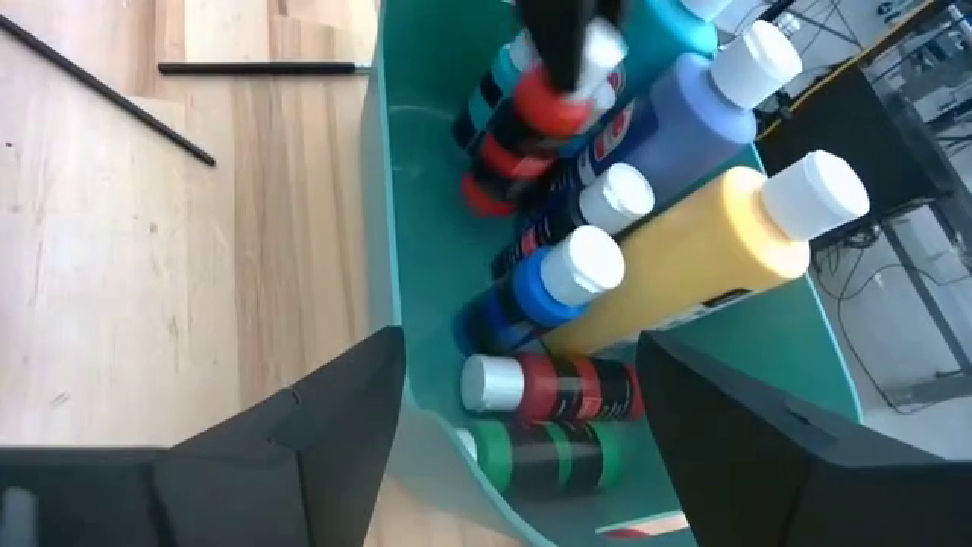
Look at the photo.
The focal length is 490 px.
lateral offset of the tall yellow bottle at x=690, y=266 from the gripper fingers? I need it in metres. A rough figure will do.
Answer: right: 0.07 metres
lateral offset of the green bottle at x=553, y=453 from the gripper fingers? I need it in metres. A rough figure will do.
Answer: right: 0.02 metres
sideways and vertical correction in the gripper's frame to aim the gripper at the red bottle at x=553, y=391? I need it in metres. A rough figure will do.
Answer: right: 0.02 metres / down: 0.08 metres
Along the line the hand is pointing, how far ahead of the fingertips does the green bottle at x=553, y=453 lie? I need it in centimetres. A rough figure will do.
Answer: about 9 centimetres
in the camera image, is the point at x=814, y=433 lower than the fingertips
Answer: yes
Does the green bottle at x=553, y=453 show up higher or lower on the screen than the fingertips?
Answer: lower
